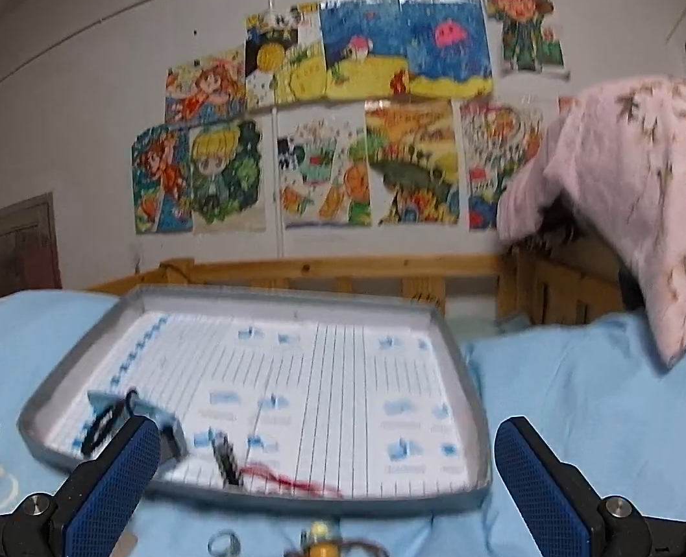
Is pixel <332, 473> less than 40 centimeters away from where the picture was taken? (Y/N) Y
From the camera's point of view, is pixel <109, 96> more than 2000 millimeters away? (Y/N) N
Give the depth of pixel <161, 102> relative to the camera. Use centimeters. About 117.6 centimeters
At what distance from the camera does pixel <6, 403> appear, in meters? About 0.255 meters
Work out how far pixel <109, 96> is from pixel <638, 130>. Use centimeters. About 157.3 centimeters
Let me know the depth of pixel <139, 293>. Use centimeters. About 42.5 centimeters
